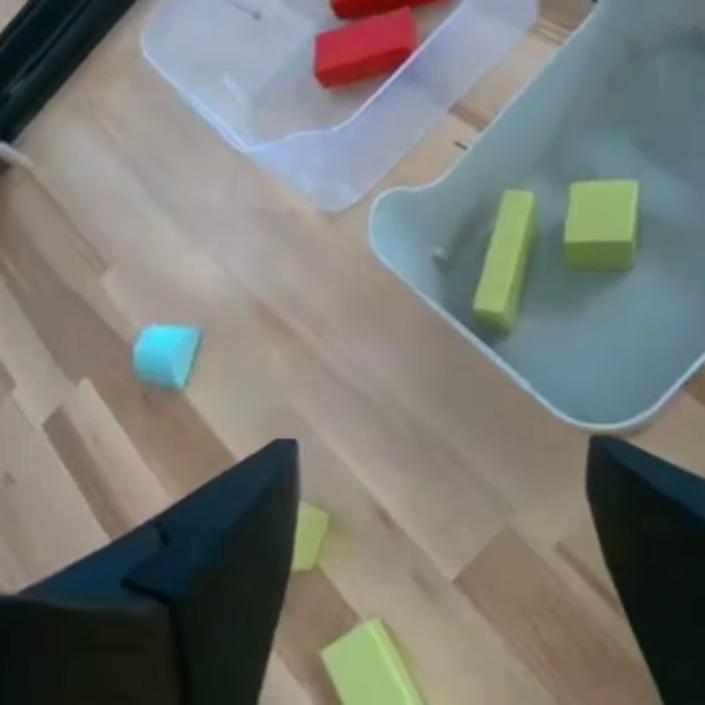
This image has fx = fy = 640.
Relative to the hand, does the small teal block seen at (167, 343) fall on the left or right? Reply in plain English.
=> To reach the small teal block seen at (167, 343), the hand has to go left.
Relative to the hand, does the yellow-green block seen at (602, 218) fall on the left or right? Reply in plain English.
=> To reach the yellow-green block seen at (602, 218), the hand has to go right.
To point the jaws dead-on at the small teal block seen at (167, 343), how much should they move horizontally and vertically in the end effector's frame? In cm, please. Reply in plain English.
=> The alignment correction needed for the small teal block seen at (167, 343) in gripper coordinates is 14.1 cm left and 6.9 cm down.
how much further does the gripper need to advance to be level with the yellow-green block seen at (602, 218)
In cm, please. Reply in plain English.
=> To be level with the yellow-green block seen at (602, 218), the gripper must still advance 19.2 cm.
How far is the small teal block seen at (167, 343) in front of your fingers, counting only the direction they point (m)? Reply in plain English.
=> The axial distance from the jaws to the small teal block seen at (167, 343) is 0.254 m.
